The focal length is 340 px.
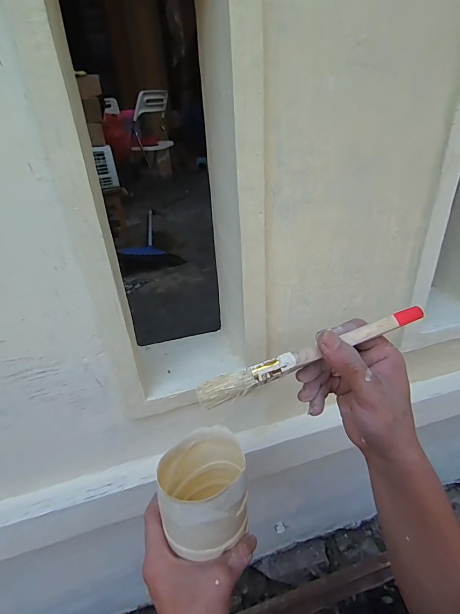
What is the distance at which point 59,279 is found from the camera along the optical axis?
1.200 ft

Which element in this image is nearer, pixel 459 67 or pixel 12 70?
pixel 12 70

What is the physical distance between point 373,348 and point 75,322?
1.051 ft

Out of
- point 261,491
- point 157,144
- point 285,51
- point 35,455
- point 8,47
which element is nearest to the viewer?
point 8,47

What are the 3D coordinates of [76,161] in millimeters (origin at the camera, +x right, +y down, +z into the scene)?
(-142, -135, 312)

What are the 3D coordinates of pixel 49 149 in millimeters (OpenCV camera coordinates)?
(-164, -143, 307)

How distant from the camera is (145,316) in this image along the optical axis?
129.4 cm

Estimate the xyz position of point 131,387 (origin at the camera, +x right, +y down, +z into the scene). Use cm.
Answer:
(-12.9, 10.6, 44.5)

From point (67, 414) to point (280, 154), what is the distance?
420mm

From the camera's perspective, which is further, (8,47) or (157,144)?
(157,144)

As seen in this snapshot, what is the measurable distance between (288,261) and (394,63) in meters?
0.236

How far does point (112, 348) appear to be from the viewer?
417mm

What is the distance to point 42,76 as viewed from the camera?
281mm

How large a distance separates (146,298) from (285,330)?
3.380 feet

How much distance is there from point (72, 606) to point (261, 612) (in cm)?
39.7

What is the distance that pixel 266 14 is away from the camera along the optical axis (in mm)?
308

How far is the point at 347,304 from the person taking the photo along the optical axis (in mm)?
496

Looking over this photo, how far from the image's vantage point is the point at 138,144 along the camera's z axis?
2.424 meters

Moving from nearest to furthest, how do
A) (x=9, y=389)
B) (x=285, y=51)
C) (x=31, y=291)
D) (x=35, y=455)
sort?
(x=285, y=51), (x=31, y=291), (x=9, y=389), (x=35, y=455)

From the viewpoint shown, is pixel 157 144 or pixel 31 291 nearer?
pixel 31 291

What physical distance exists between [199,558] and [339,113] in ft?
1.540

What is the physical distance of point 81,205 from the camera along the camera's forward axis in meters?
0.330

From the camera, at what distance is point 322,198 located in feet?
1.339
